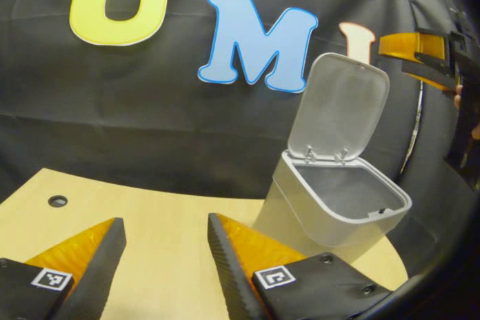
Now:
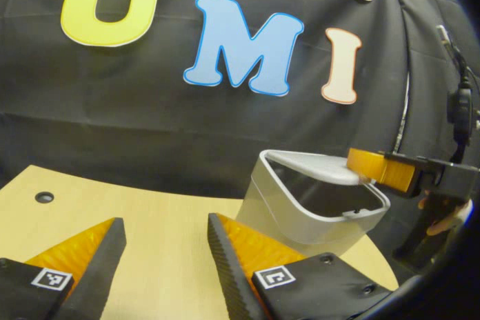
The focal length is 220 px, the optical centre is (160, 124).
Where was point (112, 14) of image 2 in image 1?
[122, 13]
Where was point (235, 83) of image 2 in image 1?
[251, 80]
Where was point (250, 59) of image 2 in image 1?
[265, 55]
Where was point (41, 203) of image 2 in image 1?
[54, 206]
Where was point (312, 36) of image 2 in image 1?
[326, 30]
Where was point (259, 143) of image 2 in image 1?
[279, 142]
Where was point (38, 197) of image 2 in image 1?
[51, 201]
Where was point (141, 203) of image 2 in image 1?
[156, 205]
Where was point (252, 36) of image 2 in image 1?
[266, 31]
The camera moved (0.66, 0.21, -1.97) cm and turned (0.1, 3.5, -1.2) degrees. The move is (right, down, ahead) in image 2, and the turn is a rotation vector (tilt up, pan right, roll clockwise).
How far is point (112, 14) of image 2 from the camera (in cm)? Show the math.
Same point in image 1: (122, 13)
Lens distortion: too large to triangulate
Depth by eye ≈ 59.9 cm
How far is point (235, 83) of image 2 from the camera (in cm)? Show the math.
Same point in image 1: (251, 80)
Lens distortion: too large to triangulate
Depth by eye ≈ 64.1 cm
